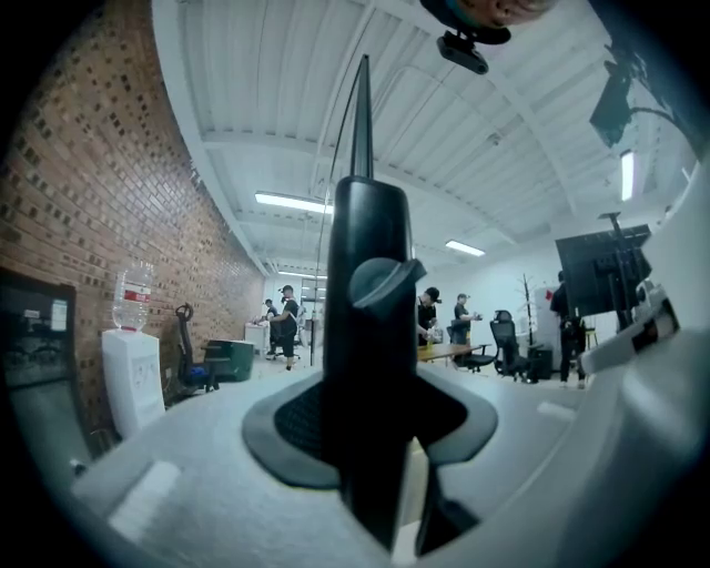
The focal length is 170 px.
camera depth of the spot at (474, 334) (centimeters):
318.8
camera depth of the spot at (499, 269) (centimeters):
295.3
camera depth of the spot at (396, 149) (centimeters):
140.9
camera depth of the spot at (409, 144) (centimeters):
133.8
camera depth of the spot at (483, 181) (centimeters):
160.4
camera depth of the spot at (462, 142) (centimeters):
119.4
